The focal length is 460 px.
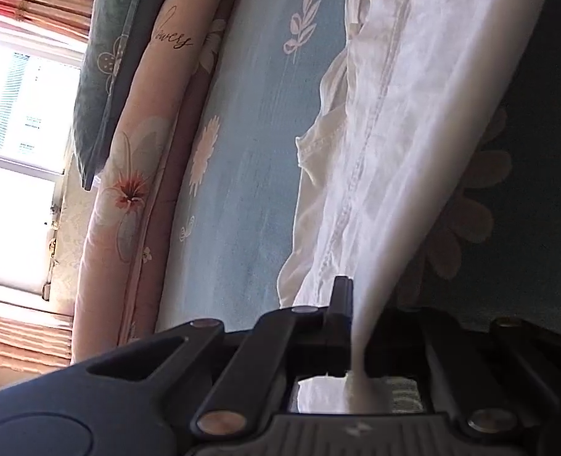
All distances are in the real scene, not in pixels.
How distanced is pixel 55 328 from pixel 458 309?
2.60 metres

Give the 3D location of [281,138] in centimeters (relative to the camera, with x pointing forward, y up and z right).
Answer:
(45.9, 9.0, 0.0)

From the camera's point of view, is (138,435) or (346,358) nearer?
(138,435)

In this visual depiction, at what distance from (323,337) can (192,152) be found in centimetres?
87.3

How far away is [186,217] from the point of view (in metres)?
0.84

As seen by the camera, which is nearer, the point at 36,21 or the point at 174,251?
the point at 174,251

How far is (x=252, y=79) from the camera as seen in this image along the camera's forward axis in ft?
2.01

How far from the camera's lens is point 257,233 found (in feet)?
1.53

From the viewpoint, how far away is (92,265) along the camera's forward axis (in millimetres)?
951

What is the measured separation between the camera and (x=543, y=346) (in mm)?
77

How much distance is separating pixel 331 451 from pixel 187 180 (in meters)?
0.88

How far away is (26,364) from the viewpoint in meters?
2.31

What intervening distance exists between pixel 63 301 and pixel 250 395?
2738 mm

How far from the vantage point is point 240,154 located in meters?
0.58

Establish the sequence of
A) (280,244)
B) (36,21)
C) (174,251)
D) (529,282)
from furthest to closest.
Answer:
1. (36,21)
2. (174,251)
3. (280,244)
4. (529,282)

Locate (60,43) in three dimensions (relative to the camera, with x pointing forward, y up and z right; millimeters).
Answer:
(2191, 961, -1260)

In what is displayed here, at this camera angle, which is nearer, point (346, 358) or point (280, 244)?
point (346, 358)

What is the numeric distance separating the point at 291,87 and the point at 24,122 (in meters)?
2.42

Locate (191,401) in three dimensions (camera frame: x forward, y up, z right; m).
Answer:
(0.077, -0.031, -0.017)

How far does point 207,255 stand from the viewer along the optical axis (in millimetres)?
635

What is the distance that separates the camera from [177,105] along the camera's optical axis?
36.30 inches

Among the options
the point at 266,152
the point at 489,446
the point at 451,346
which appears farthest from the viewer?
the point at 266,152

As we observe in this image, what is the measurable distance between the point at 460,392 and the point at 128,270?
3.181ft
